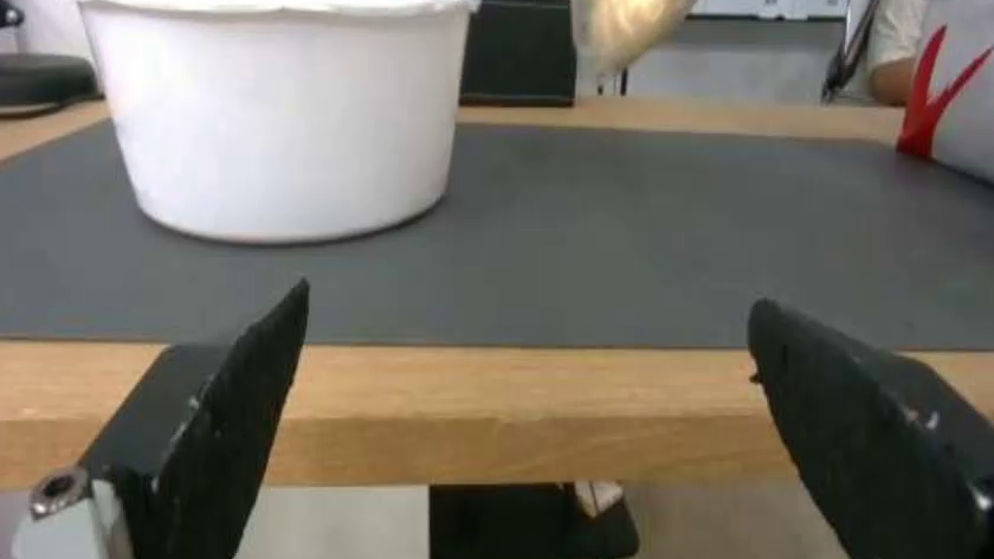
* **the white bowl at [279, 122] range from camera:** 28cm.
